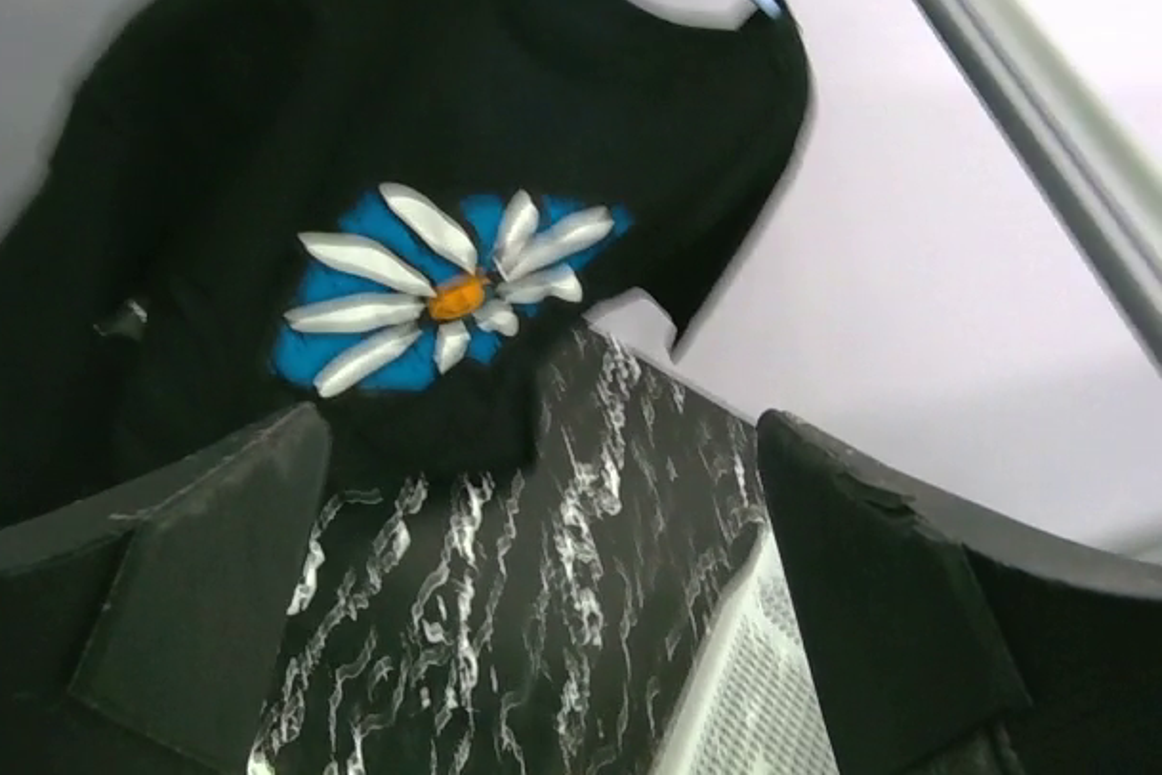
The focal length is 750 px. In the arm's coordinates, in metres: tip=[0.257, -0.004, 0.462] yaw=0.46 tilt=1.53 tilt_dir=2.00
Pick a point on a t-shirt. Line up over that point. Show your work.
T-shirt: at (388, 140)
Spot straight below the gripper: (199, 737)
Gap right in the picture ~ -0.021 m, ignoring height (the point only appears right of the landing spot because of the viewpoint)
Gap up in the picture ~ 0.207 m
Picture right, in the arm's axes = (cos(yaw), sin(yaw)) = (cos(0.46), sin(0.46)) = (0.896, 0.444)
Picture up, in the arm's axes = (-sin(yaw), cos(yaw)) = (-0.444, 0.896)
Move = gap right * picture right + gap up * picture up = -0.021 * (0.896, 0.444) + 0.207 * (-0.444, 0.896) = (-0.111, 0.176) m
Target = tip + move = (0.257, -0.004) + (-0.111, 0.176) = (0.146, 0.172) m
Distance to move = sqrt((-0.111)**2 + 0.176**2) = 0.208 m
Lined up already (within 0.02 m)? 0.208 >= 0.02, so no
